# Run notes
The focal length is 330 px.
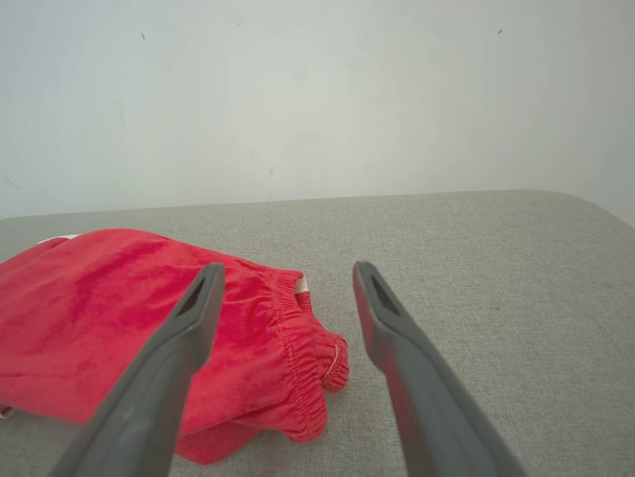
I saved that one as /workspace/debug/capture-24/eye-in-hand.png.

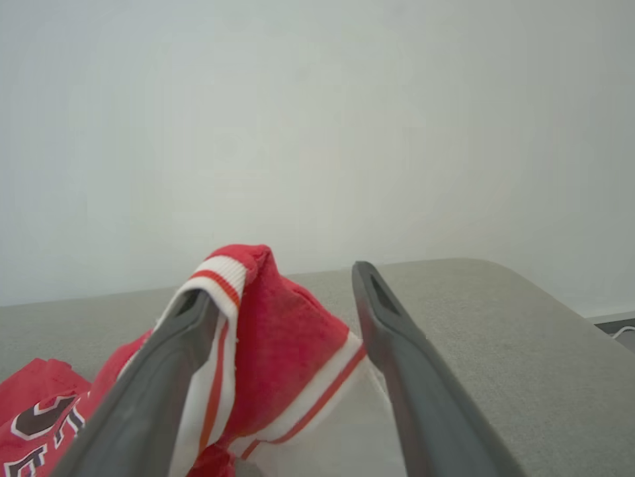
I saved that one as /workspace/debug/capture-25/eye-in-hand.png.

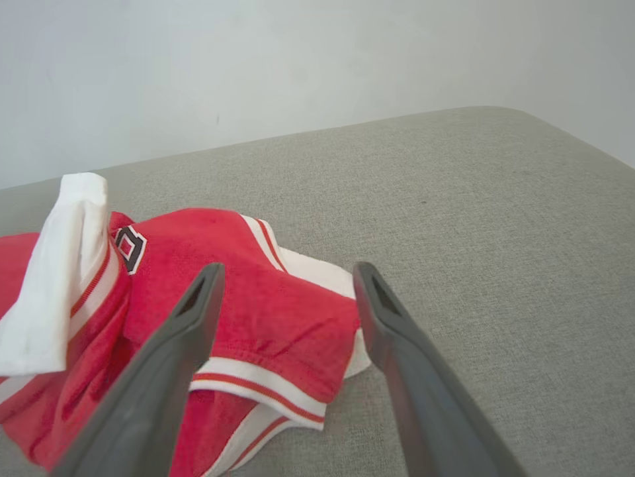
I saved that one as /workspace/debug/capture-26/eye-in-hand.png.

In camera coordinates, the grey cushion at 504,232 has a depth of 25 cm.
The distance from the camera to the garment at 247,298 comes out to 16 cm.
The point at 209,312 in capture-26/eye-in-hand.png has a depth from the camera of 9 cm.
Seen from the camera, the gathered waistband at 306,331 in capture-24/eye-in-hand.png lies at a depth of 17 cm.
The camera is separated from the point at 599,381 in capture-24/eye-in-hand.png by 20 cm.
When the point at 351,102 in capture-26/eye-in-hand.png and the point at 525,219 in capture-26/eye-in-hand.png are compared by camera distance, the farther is the point at 351,102 in capture-26/eye-in-hand.png.
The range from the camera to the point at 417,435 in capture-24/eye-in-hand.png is 6 cm.
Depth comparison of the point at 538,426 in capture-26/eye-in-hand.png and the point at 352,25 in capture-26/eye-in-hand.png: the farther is the point at 352,25 in capture-26/eye-in-hand.png.
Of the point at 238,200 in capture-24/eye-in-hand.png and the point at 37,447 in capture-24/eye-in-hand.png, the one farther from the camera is the point at 238,200 in capture-24/eye-in-hand.png.
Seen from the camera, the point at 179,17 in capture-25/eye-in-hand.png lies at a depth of 52 cm.
